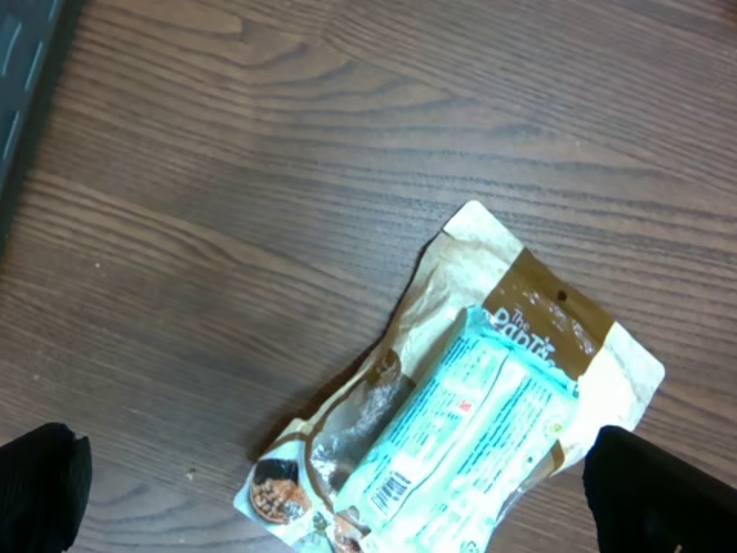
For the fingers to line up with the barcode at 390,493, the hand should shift 3.7 cm to the right.
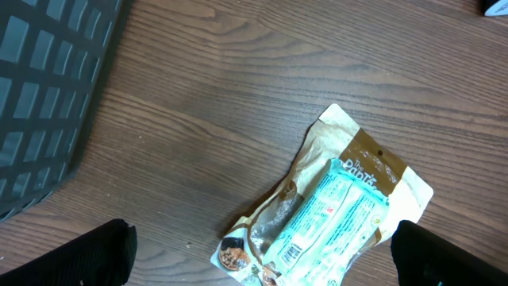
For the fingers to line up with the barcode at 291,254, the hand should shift 3.7 cm to the right.
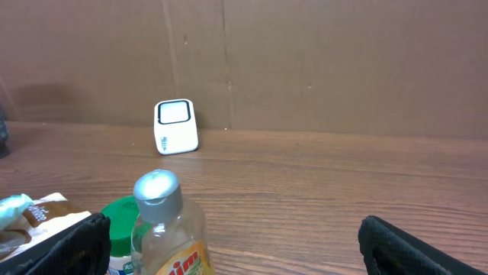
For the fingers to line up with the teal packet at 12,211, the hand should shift 29.1 cm to the left.
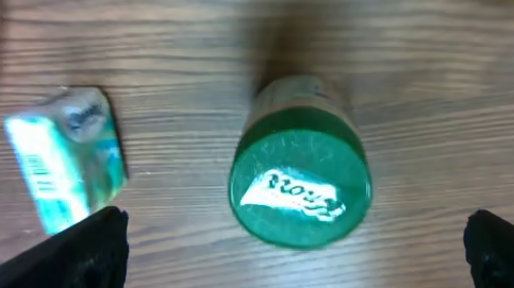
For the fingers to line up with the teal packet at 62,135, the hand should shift 13.1 cm to the left.
